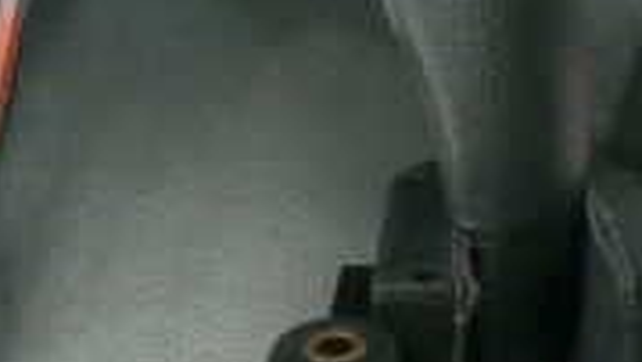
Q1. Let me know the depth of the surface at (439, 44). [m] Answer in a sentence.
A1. The estimated depth of the surface at (439, 44) from the camera is 0.085 m.

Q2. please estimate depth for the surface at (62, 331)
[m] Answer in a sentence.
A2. The range from the camera to the surface at (62, 331) is 0.170 m.

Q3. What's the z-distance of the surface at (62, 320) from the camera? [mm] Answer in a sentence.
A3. The distance between the lens and the surface at (62, 320) is 170 mm.

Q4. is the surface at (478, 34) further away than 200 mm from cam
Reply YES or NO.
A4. NO.

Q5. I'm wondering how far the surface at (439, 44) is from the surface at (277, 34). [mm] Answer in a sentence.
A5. As the crow flies, the surface at (277, 34) to the surface at (439, 44) is 63 mm.

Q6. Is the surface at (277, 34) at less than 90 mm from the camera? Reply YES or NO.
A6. NO.

